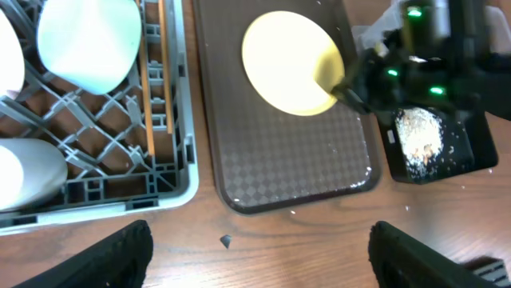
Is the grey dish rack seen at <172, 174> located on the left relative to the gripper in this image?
yes
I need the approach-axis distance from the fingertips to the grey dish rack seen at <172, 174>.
The approach-axis offset between the TCP and the grey dish rack seen at <172, 174> is 8.5 inches.
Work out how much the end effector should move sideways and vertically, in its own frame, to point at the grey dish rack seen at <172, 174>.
The in-plane displacement from the gripper axis to the grey dish rack seen at <172, 174> amounts to 4.3 inches to the left and 4.4 inches down.
